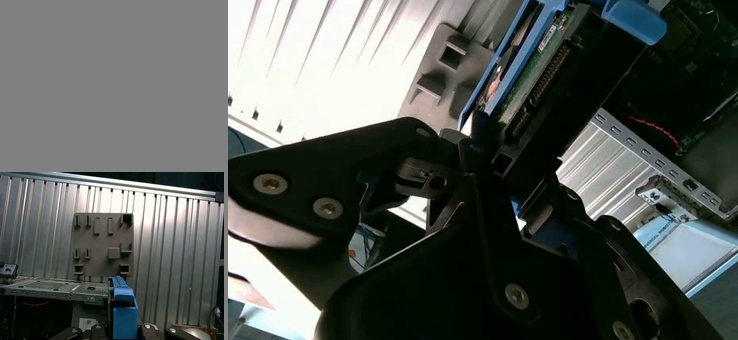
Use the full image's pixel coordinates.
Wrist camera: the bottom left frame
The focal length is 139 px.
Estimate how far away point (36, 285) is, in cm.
34.2
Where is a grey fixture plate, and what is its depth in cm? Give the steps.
Location: (103, 244)
Endpoints: (100, 282), (103, 213)
Span in the image = √((103 − 100)² + (282 − 213)²) = 69 px
Physical span ≈ 23.9 cm
Depth = focal length × physical span ÷ span in the image = 139 × 23.9 ÷ 69 = 48.1 cm
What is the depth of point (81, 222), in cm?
47.6
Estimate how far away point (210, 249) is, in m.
0.493
